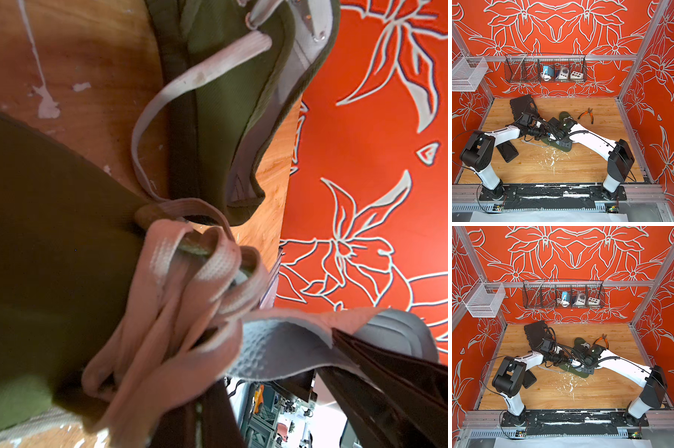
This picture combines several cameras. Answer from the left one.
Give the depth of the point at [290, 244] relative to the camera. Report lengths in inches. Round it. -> 29 inches
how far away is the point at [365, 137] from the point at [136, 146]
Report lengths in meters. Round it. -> 0.59 meters
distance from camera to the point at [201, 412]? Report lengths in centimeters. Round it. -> 7 centimeters
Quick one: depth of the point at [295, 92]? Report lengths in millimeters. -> 184 millimeters
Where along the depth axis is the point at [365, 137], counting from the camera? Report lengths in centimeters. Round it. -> 59 centimeters
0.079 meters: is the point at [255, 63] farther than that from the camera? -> yes
